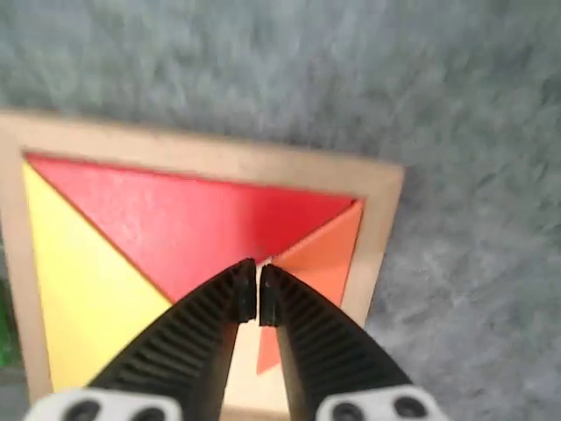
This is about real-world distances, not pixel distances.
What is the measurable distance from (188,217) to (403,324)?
3.41 inches

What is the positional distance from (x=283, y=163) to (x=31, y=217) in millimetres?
82

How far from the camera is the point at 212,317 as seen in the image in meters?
0.099

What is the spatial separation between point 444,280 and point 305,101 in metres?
0.078

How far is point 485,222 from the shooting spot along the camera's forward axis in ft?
0.424

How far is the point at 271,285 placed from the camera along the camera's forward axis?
11.5cm

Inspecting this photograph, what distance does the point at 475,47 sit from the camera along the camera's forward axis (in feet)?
0.357

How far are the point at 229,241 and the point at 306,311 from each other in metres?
0.037

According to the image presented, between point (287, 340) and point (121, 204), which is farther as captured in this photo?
point (121, 204)

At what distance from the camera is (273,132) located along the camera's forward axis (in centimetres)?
12.0

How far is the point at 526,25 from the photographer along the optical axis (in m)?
0.106

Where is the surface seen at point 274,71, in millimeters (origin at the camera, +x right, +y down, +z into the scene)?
(-4, -40, 113)

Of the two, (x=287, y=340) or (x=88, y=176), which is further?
(x=88, y=176)

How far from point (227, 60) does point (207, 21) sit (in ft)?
0.036

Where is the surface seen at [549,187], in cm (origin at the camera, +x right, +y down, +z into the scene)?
(8.2, -0.7, 12.4)

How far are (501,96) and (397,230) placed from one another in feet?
0.163

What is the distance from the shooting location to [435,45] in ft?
0.357

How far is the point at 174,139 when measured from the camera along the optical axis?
115mm

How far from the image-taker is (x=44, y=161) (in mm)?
118

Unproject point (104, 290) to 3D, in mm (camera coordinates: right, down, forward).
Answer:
(-64, 28, 137)
